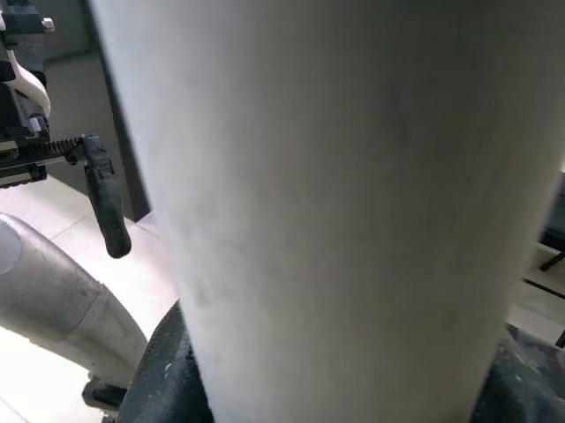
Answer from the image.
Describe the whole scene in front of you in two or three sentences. Most of the view is blocked by a smooth, out-of-focus grey shape that narrows towards the bottom. On the left there is dark mechanical hardware with a black rounded piece hanging from it, above a pale grey tube-like part. Light floor tiles show behind these, and some dark items are partly visible at the right edge.
Measure how far the surface at (383, 388) and the surface at (281, 169) are from each other. 4 centimeters
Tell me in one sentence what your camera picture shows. A large, blurry, pale grey rounded surface fills the middle of the view, with parts of robotic equipment and a light floor visible around it.
Tell me how far into the scene the surface at (370, 369) sits, measured from the camera. 6 centimeters
what depth is the surface at (338, 16) at 4 centimeters
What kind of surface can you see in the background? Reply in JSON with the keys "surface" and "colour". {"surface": "tiled floor", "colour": "pale, nearly white"}
I wonder if the point seen at (335, 202) is further away from the camera than the surface at (128, 332). Write 1 for yes and 0 for no. 0
